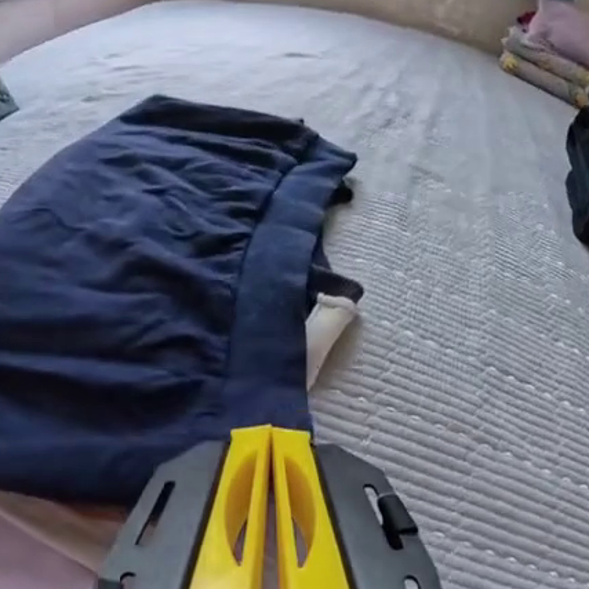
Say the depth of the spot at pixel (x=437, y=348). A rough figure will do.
0.27 m.
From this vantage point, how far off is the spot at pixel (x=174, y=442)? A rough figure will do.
0.18 m.
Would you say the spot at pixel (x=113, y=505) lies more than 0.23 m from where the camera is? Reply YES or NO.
NO.
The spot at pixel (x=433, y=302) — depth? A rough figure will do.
0.31 m.
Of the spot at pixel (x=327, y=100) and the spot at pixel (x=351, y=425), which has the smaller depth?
The spot at pixel (x=351, y=425).
